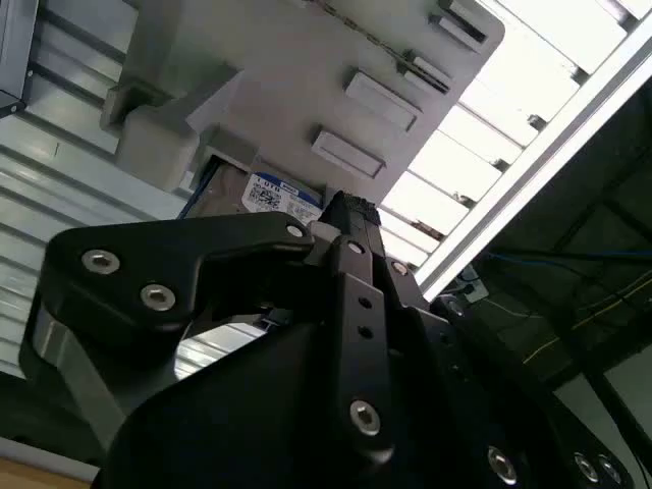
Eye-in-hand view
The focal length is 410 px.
| estimated depth of pixel (548, 284) | 1409 mm |
| depth at pixel (184, 15) | 265 mm |
| depth at pixel (466, 397) | 77 mm |
| z offset pixel (647, 254) from pixel (112, 202) | 767 mm |
| spatial distance pixel (466, 397) to pixel (112, 202) | 353 mm |
| pixel (113, 357) distance from viewpoint | 67 mm |
| pixel (372, 390) depth estimate | 68 mm |
| distance pixel (647, 254) to pixel (184, 15) | 1326 mm |
